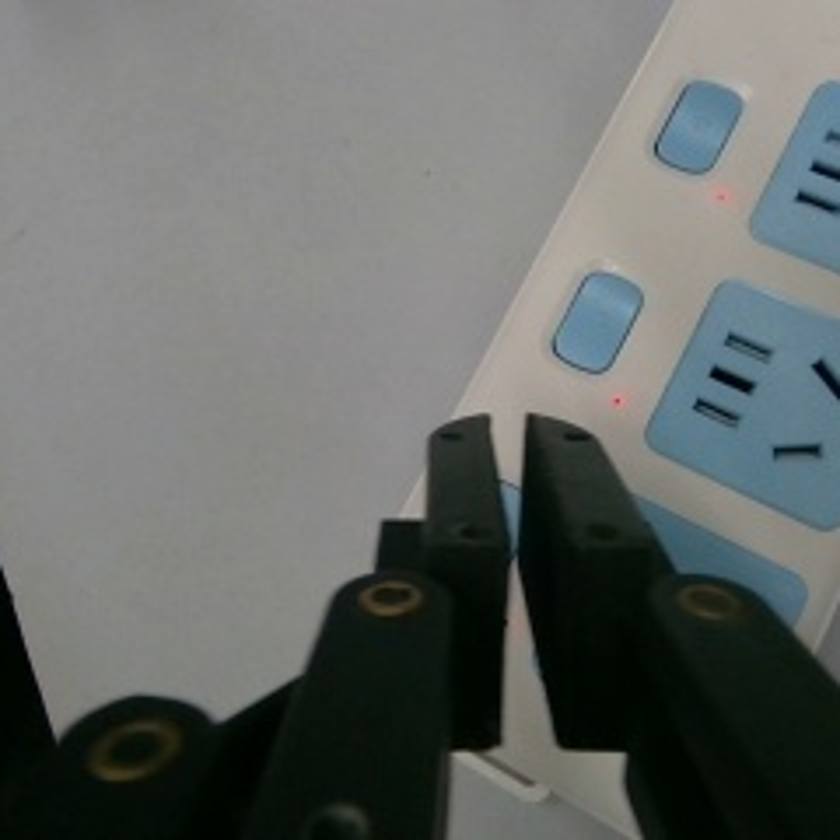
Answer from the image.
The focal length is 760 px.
**If you ran np.fliplr on the photo, which side would the blue button at (x=705, y=113) appear on, left or right?**
left

**Which direction of camera yaw, left or right, would bring the power strip closer to the middle of the image?**
right

**To turn away from the blue button at (x=705, y=113), should the wrist camera pan right or left?**
left

**Suppose you stand behind the camera facing the same way. Which shoulder, right or left, is the power strip closer to?**
right

